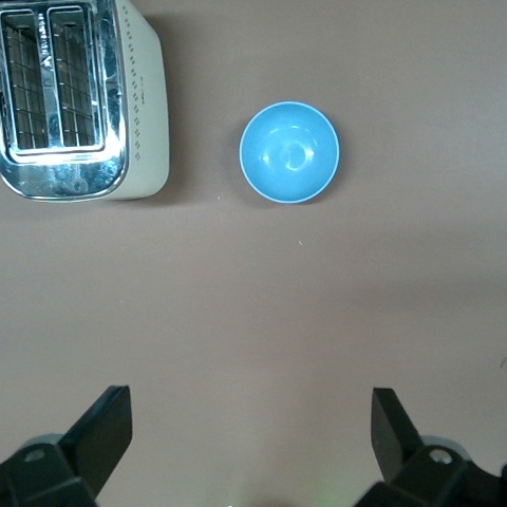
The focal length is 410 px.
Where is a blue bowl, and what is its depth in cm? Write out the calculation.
Location: (288, 142)
Opposite edges: (289, 101), (289, 203)
Size in pixels = 203 − 101 = 102 px
True size ≈ 13.8 cm
Distance from the camera = focal length × true size / size in pixels = 410 × 13.8 / 102 = 55.5 cm
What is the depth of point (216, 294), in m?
0.645
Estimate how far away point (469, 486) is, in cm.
9.8
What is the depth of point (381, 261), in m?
0.627
